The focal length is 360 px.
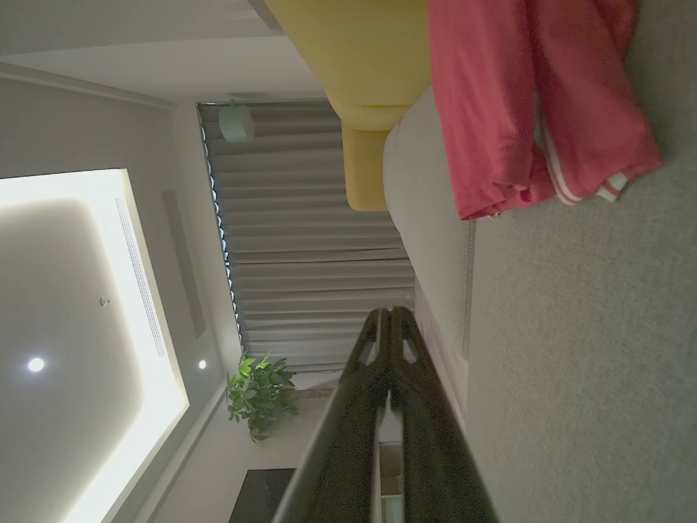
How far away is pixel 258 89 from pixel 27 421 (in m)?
2.61

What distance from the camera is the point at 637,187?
0.448 feet

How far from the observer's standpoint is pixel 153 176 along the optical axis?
10.650ft

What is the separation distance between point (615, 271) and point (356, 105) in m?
1.50

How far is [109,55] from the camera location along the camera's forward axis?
6.040ft

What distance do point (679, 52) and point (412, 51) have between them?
0.65 meters

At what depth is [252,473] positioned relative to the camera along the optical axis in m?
2.83

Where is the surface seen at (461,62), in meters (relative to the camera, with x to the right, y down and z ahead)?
(0.064, -0.114, 0.206)

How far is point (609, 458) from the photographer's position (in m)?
0.15

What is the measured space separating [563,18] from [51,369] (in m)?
2.95

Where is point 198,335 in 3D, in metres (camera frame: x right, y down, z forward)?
(-1.548, 0.772, 3.831)

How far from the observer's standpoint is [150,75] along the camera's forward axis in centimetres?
229.9

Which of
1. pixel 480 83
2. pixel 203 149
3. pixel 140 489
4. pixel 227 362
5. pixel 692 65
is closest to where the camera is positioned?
pixel 692 65

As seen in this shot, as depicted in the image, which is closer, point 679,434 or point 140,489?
point 679,434

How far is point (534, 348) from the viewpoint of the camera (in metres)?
0.22

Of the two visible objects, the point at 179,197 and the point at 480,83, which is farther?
the point at 179,197

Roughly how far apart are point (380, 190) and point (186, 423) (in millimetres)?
2807

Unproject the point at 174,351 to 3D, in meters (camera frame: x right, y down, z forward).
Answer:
(-1.556, 0.812, 3.321)

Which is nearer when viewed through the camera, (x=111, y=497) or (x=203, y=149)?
(x=111, y=497)

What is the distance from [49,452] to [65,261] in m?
1.17

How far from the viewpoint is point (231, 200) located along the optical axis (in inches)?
147.33

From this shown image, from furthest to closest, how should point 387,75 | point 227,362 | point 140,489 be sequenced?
point 227,362 > point 140,489 > point 387,75

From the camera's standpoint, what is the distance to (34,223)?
2243mm
